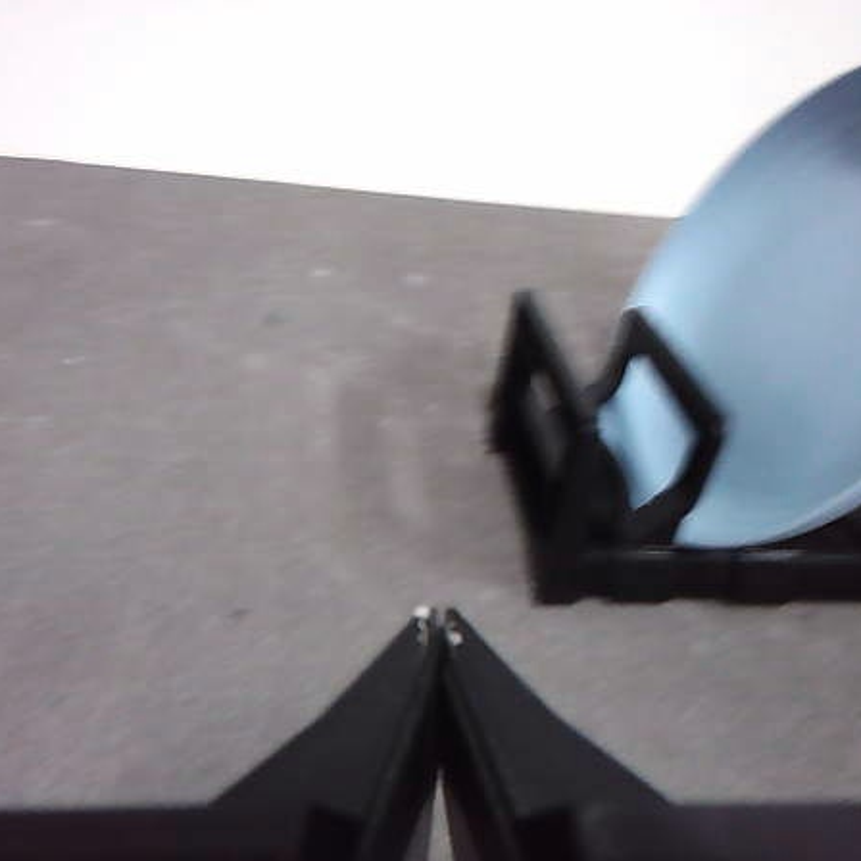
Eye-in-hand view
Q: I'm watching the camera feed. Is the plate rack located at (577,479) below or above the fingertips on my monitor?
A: Above.
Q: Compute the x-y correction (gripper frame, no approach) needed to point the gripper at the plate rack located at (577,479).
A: 1.9 inches to the right / 1.6 inches down.
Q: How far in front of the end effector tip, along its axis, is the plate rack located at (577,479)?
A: 6.9 inches.
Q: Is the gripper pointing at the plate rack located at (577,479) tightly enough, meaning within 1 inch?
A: No.
